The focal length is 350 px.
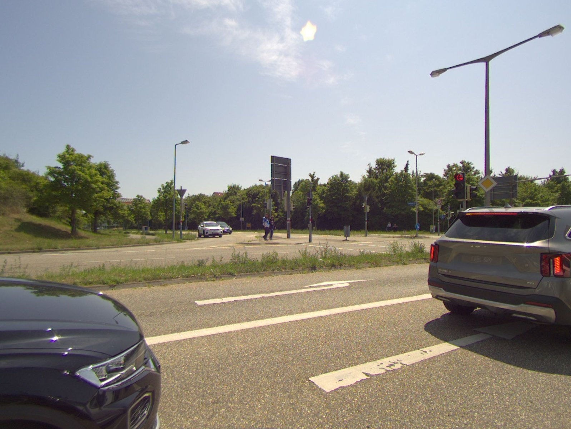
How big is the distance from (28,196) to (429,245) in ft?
119

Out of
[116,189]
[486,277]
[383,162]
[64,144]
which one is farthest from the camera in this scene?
[383,162]

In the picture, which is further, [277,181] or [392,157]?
[392,157]

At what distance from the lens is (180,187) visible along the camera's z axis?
2830cm

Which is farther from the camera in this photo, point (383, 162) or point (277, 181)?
point (383, 162)

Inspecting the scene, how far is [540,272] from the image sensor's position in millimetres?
4209

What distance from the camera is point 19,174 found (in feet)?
103

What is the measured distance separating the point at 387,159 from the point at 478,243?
6725 centimetres

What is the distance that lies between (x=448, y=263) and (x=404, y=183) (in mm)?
55883

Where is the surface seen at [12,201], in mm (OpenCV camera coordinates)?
(-23139, -1067, 28565)

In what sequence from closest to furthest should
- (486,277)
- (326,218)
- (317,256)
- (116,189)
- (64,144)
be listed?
(486,277) < (317,256) < (64,144) < (116,189) < (326,218)

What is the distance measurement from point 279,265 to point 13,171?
107 feet

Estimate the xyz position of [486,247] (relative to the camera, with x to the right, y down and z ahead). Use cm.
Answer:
(258, 41, 467)

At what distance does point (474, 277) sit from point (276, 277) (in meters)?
4.88

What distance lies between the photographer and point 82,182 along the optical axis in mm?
27630

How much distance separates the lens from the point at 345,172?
63.2 metres

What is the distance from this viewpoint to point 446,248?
506 cm

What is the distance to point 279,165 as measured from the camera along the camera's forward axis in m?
30.3

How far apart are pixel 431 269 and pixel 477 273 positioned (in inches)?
30.0

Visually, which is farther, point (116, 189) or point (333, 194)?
point (333, 194)

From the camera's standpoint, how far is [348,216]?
200ft

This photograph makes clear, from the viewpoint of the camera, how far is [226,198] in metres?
74.8

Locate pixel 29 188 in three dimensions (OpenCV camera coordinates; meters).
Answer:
(-23.79, -2.29, 31.37)
